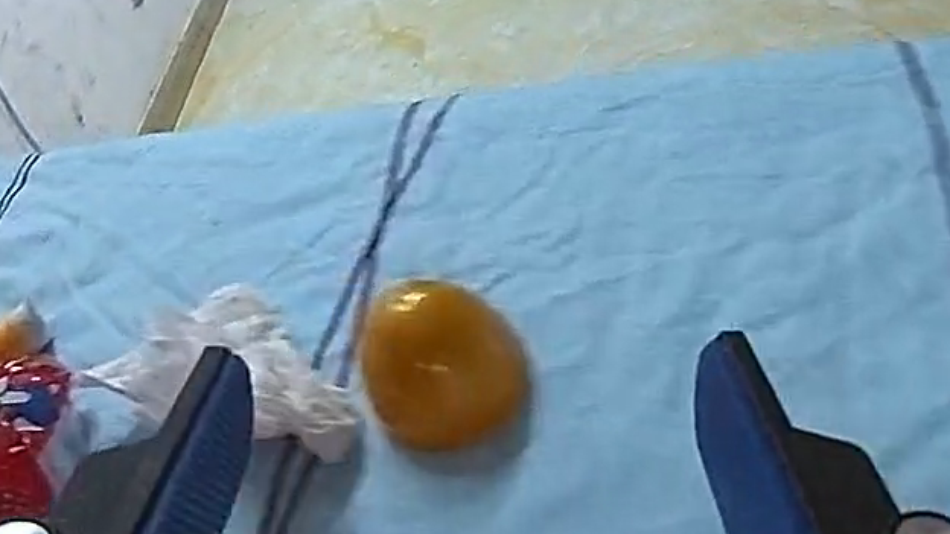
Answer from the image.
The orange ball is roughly 0.037 m across.
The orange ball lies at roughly 0.213 m from the camera.
